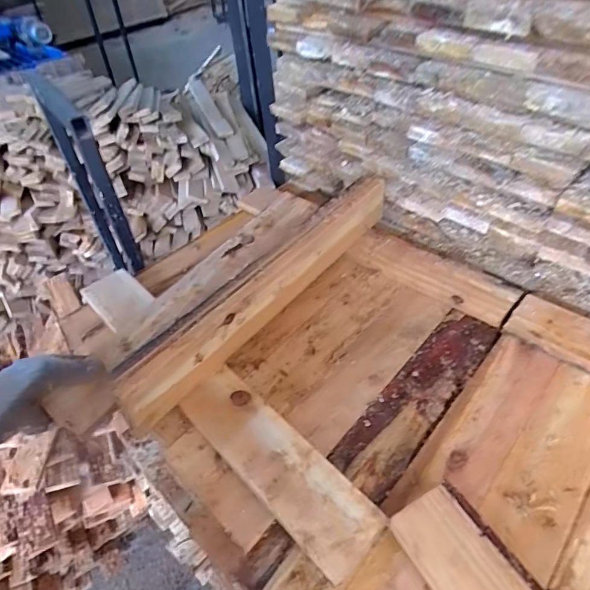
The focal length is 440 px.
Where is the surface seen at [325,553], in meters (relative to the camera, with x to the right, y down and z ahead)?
(0.027, 0.228, 0.386)

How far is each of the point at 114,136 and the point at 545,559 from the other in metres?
1.469

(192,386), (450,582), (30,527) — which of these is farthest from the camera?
(30,527)

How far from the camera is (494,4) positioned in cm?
45.4

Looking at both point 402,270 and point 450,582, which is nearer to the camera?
point 450,582

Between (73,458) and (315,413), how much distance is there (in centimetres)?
82.9

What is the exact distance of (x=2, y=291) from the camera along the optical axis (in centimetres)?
146.7

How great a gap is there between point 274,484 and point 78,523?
1144 mm

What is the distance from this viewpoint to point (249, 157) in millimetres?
1397

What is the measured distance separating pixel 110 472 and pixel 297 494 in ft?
2.718

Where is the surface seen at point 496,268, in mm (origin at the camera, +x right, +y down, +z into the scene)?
(305, -41, 663)

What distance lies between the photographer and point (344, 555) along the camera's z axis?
1.262 feet

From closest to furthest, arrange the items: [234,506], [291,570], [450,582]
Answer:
[450,582], [291,570], [234,506]

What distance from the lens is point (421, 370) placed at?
541 millimetres

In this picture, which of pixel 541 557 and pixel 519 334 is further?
pixel 519 334

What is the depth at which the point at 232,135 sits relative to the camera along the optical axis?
1455 millimetres

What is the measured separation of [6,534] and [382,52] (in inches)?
49.40

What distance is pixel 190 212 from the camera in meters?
1.494

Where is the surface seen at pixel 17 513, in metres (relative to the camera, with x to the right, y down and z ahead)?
(-0.656, 0.515, 1.035)

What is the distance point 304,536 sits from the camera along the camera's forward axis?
394mm

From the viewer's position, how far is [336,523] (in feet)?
1.318

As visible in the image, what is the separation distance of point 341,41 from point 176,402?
22.05 inches

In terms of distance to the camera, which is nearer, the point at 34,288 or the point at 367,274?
the point at 367,274
